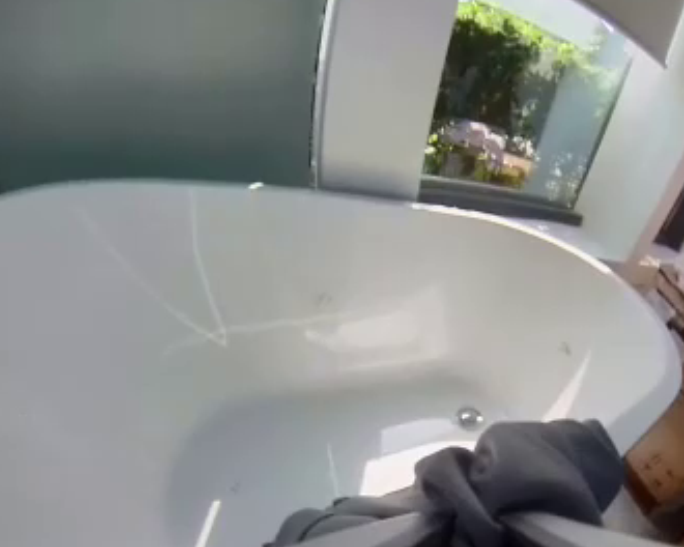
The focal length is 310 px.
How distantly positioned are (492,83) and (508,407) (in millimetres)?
976

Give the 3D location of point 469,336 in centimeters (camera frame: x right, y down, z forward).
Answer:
(31.3, 15.2, 72.7)

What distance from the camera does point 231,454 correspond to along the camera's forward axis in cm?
61.3

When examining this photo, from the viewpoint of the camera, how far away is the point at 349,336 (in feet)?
2.450

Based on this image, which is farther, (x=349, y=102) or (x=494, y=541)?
(x=349, y=102)

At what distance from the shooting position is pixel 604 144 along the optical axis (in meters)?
0.923

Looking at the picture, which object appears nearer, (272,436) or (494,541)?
(494,541)

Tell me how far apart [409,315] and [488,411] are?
12.28 inches

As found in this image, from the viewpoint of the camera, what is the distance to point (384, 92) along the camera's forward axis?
1.922 ft

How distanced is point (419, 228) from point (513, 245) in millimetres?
221

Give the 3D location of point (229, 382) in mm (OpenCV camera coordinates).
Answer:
(-262, 227, 699)

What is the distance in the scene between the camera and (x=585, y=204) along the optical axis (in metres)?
1.016

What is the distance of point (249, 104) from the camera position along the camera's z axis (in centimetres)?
70.8

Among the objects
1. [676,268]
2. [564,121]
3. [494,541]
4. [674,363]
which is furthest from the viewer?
[564,121]

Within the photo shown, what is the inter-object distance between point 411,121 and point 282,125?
291mm

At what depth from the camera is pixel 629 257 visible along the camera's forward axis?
0.798m

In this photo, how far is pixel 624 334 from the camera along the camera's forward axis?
0.400m

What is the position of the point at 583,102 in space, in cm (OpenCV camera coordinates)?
(78.4, -69.5, 89.6)

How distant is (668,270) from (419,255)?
0.614 meters

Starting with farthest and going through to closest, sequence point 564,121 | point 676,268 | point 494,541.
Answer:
point 564,121 → point 676,268 → point 494,541

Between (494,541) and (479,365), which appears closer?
(494,541)

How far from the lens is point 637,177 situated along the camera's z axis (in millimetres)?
775

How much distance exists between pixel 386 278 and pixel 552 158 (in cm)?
86.6
